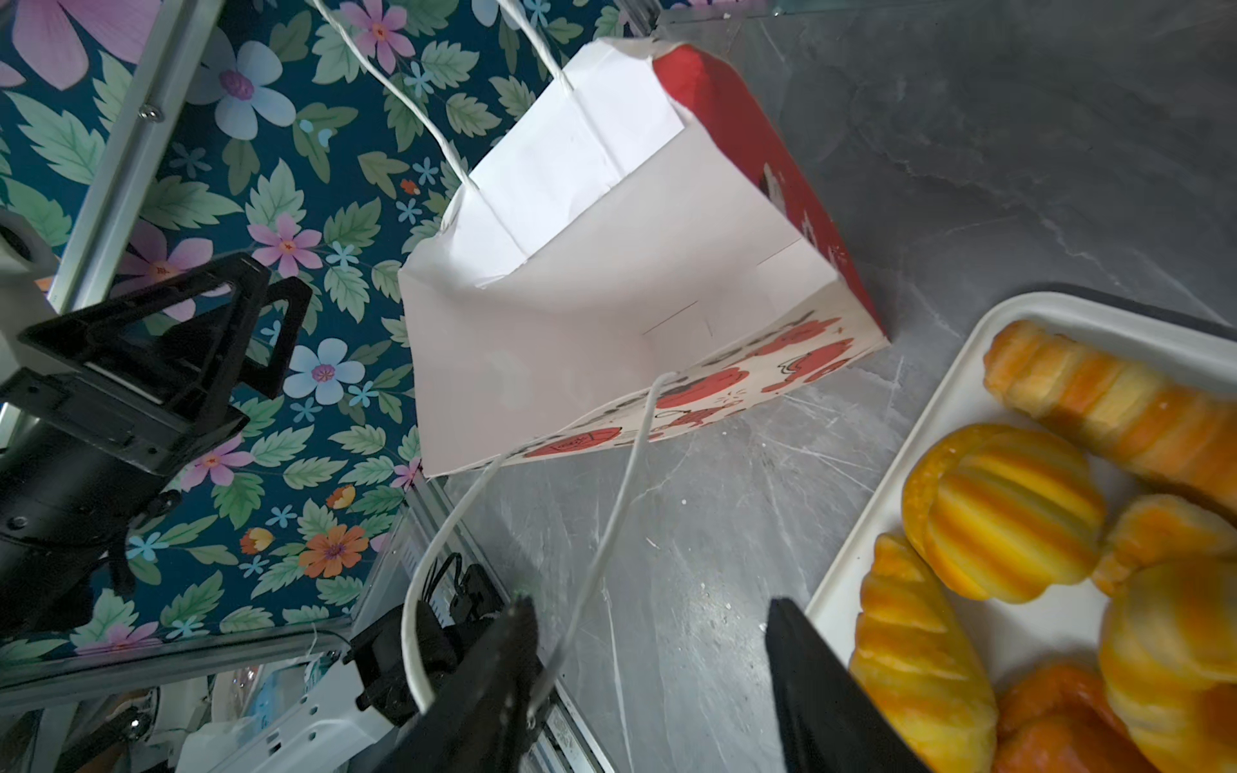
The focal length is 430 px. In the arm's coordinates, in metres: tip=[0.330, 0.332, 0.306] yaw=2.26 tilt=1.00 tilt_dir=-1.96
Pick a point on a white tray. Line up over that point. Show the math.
White tray: at (1020, 634)
Spot straight below the gripper: (870, 572)
Gap right in the image: about 0.072 m
Gap up in the image: about -0.034 m
Image right, in the arm's axes = (cos(yaw), sin(yaw)) = (cos(2.26), sin(2.26)) = (-0.636, 0.772)
Image up, in the arm's axes = (-sin(yaw), cos(yaw)) = (-0.772, -0.636)
Move = gap right * image right + gap up * image up = 0.072 * (-0.636, 0.772) + (-0.034) * (-0.772, -0.636) = (-0.020, 0.077) m
New position = tip + move = (0.330, 0.332) + (-0.020, 0.077) = (0.310, 0.409) m
Distance to move = sqrt((-0.020)^2 + 0.077^2) = 0.080 m
Already lined up (within 0.02 m)? 0.080 >= 0.02, so no
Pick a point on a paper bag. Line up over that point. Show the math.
Paper bag: at (616, 167)
Spot straight below the gripper: (870, 572)
Gap right in the image: about -0.041 m
Gap up in the image: about 0.174 m
Image right, in the arm's axes = (cos(yaw), sin(yaw)) = (cos(2.26), sin(2.26)) = (-0.636, 0.772)
Image up, in the arm's axes = (-sin(yaw), cos(yaw)) = (-0.772, -0.636)
Move = gap right * image right + gap up * image up = -0.041 * (-0.636, 0.772) + 0.174 * (-0.772, -0.636) = (-0.108, -0.142) m
New position = tip + move = (0.330, 0.332) + (-0.108, -0.142) = (0.222, 0.190) m
Distance to move = sqrt((-0.108)^2 + (-0.142)^2) = 0.178 m
Already lined up (within 0.02 m)? 0.178 >= 0.02, so no
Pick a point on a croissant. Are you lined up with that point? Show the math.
Croissant: at (1161, 428)
Spot straight below the gripper: (870, 572)
Gap right in the image: about 0.154 m
Gap up in the image: about 0.067 m
Image right, in the arm's axes = (cos(yaw), sin(yaw)) = (cos(2.26), sin(2.26)) = (-0.636, 0.772)
Image up, in the arm's axes = (-sin(yaw), cos(yaw)) = (-0.772, -0.636)
Move = gap right * image right + gap up * image up = 0.154 * (-0.636, 0.772) + 0.067 * (-0.772, -0.636) = (-0.150, 0.076) m
New position = tip + move = (0.330, 0.332) + (-0.150, 0.076) = (0.180, 0.408) m
Distance to move = sqrt((-0.150)^2 + 0.076^2) = 0.168 m
Lined up (within 0.02 m)? 0.168 >= 0.02, so no
